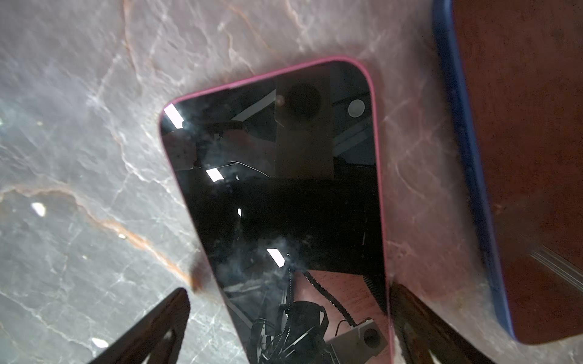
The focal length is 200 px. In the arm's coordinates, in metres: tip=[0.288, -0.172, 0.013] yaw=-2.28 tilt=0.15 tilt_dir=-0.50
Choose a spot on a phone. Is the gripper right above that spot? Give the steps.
Phone: at (511, 46)
Spot straight below the gripper: (289, 296)
Offset right in the image ≈ 0.062 m
Offset up in the image ≈ 0.092 m
Image right, in the arm's axes = (cos(yaw), sin(yaw)) = (cos(-2.28), sin(-2.28)) = (-0.651, -0.759)
Image up, in the arm's axes = (-sin(yaw), cos(yaw)) = (0.759, -0.651)
Move = offset right * image right + offset up * image up = 0.062 * (-0.651, -0.759) + 0.092 * (0.759, -0.651) = (0.029, -0.107) m
New position = tip + move = (0.288, -0.172) + (0.029, -0.107) = (0.317, -0.279) m
Length of the move = sqrt(0.029^2 + (-0.107)^2) = 0.111 m
Lined up (within 0.02 m)? 0.111 >= 0.02, so no
